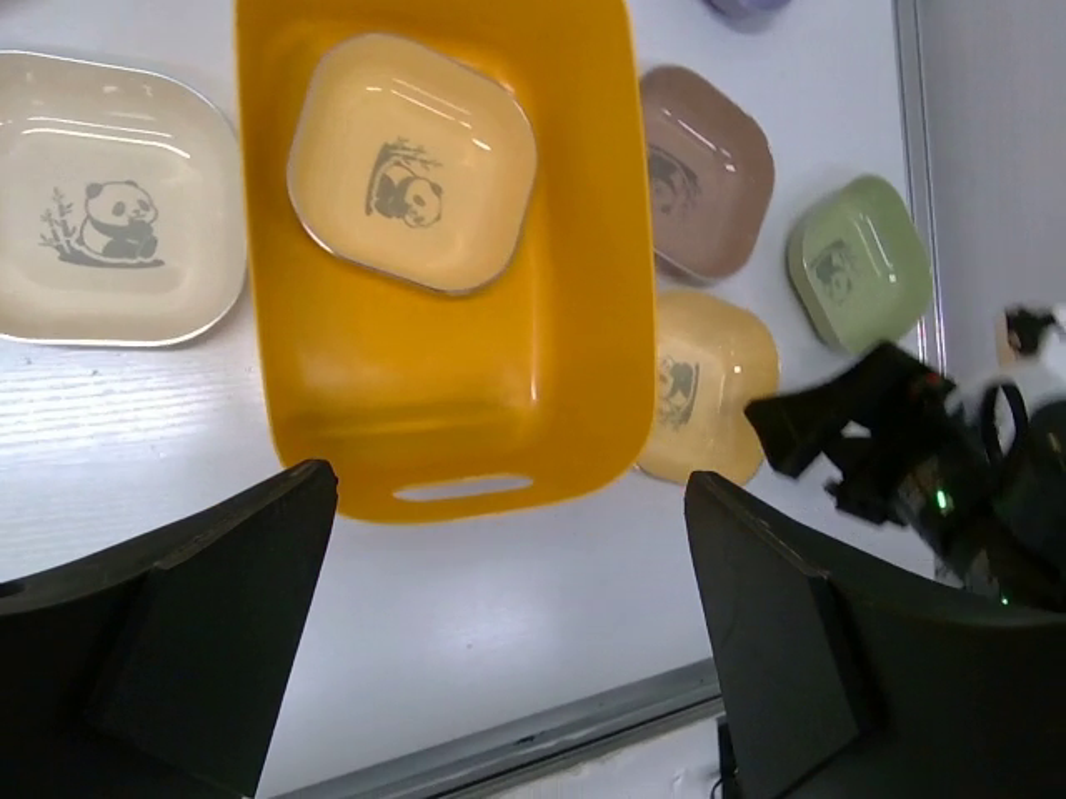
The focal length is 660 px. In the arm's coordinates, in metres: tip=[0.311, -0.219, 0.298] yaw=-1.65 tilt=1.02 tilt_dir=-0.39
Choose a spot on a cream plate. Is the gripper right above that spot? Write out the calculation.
Cream plate: at (120, 165)
Spot straight below the gripper: (323, 456)
Error right in the image ≈ -0.113 m
Error up in the image ≈ 0.162 m
Image right, in the arm's axes = (cos(yaw), sin(yaw)) = (cos(-1.65), sin(-1.65)) = (-0.079, -0.997)
Image up, in the arm's axes = (-sin(yaw), cos(yaw)) = (0.997, -0.079)
Move = error right × image right + error up × image up = -0.113 × (-0.079, -0.997) + 0.162 × (0.997, -0.079) = (0.170, 0.100) m
Target = tip + move = (0.311, -0.219) + (0.170, 0.100) = (0.481, -0.119) m
Distance to move = √(0.170² + 0.100²) = 0.197 m
Lined up (within 0.02 m)? 0.197 ≥ 0.02, so no
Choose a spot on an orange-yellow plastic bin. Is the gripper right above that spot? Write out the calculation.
Orange-yellow plastic bin: at (417, 387)
Spot straight below the gripper: (323, 456)
Error right in the image ≈ 0.058 m
Error up in the image ≈ 0.046 m
Image right, in the arm's axes = (cos(yaw), sin(yaw)) = (cos(-1.65), sin(-1.65)) = (-0.079, -0.997)
Image up, in the arm's axes = (-sin(yaw), cos(yaw)) = (0.997, -0.079)
Move = error right × image right + error up × image up = 0.058 × (-0.079, -0.997) + 0.046 × (0.997, -0.079) = (0.041, -0.061) m
Target = tip + move = (0.311, -0.219) + (0.041, -0.061) = (0.352, -0.280) m
Distance to move = √(0.041² + (-0.061)²) = 0.073 m
Lined up (within 0.02 m)? 0.073 ≥ 0.02, so no
